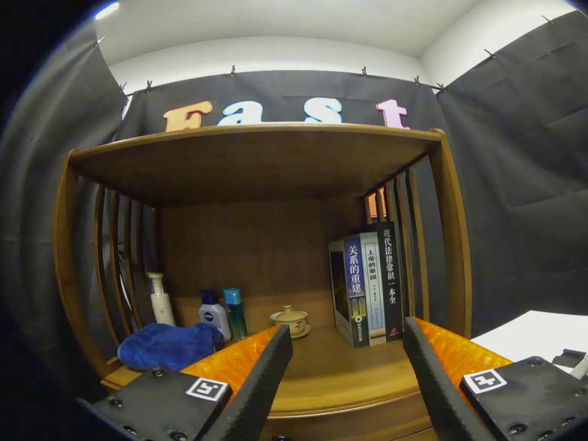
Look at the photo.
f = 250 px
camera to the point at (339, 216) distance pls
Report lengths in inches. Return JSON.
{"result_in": 24.4}

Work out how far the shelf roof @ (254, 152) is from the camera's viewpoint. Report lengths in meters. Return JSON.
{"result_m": 0.326}

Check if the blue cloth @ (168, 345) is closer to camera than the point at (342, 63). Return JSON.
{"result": true}

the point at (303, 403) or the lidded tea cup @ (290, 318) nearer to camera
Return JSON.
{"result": "point at (303, 403)"}

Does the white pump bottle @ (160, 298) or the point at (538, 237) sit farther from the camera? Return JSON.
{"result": "point at (538, 237)"}

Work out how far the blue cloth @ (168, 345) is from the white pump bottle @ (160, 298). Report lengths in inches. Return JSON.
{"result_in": 6.7}

